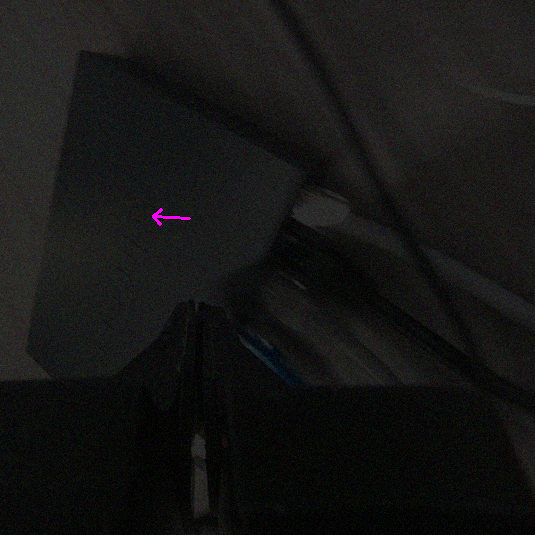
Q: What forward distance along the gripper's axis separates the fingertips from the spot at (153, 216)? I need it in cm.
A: 3.5 centimetres
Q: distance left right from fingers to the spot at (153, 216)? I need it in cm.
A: Left by 1.8 centimetres
